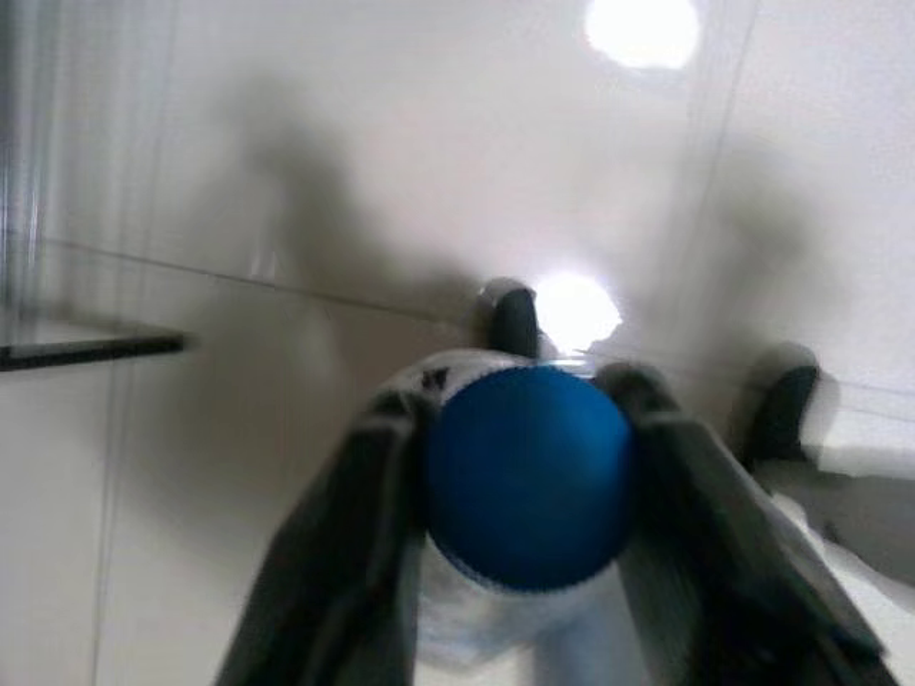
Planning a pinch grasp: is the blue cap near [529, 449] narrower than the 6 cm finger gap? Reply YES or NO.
YES.
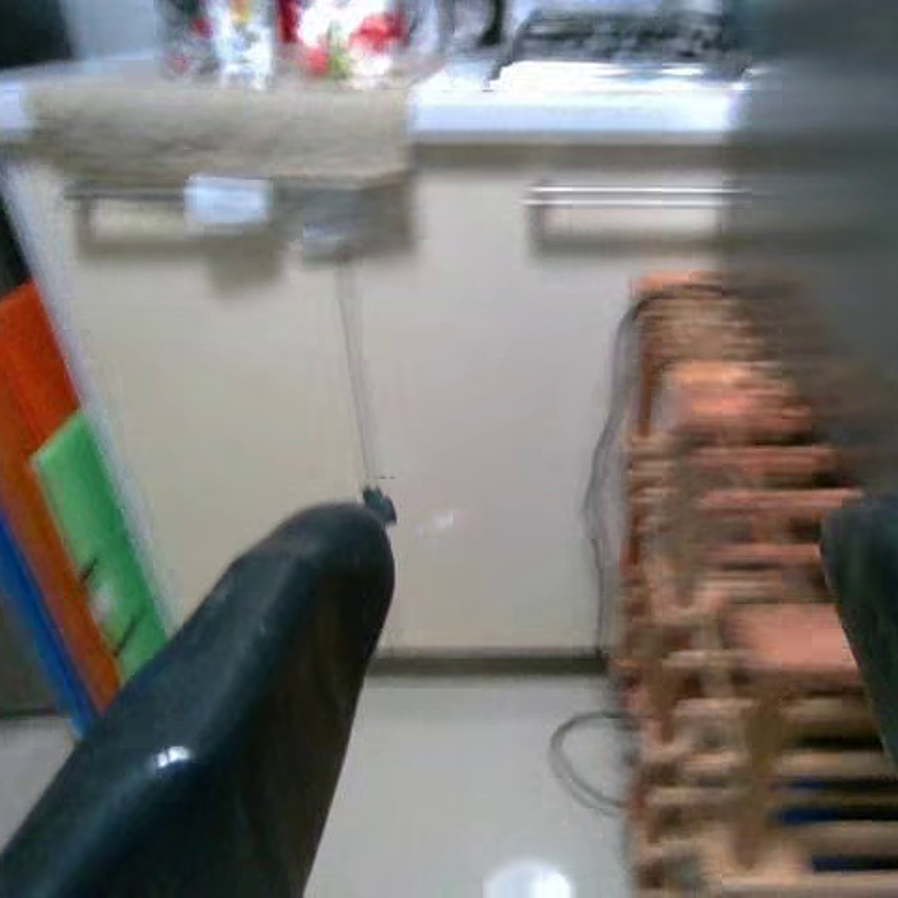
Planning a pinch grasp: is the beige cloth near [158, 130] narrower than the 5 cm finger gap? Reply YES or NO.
NO.
